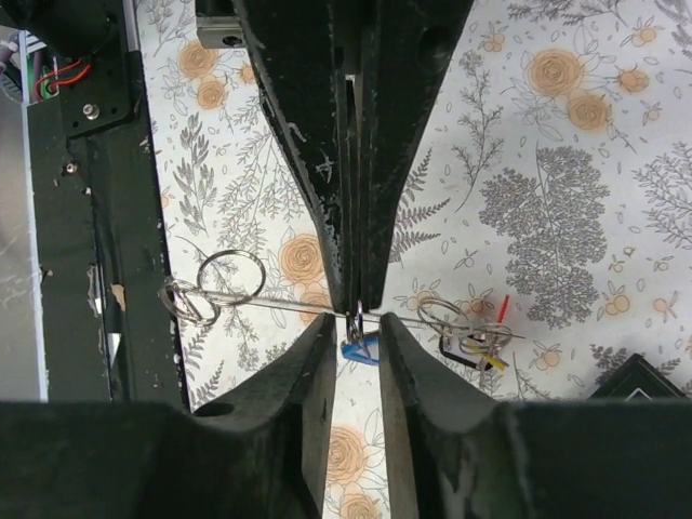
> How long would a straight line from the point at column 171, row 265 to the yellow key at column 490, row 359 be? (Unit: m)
0.263
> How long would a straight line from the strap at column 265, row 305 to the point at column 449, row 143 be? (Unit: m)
0.189
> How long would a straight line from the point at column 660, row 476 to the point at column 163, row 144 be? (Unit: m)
0.442
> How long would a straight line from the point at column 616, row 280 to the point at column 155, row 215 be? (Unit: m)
0.364
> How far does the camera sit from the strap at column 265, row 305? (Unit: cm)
36.6
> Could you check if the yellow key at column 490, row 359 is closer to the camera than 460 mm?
Yes
